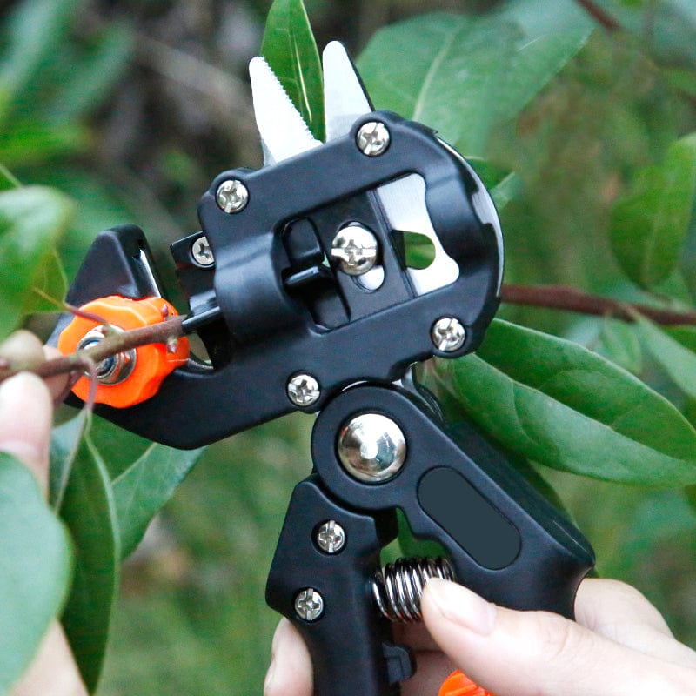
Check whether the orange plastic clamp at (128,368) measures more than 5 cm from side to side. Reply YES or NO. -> NO
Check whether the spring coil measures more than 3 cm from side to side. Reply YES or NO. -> NO
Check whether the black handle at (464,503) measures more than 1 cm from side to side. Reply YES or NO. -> YES
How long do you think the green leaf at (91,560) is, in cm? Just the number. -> 5.9
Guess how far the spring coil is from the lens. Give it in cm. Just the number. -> 39.4
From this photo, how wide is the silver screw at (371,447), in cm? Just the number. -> 1.7
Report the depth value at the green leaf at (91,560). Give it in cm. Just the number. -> 36.1
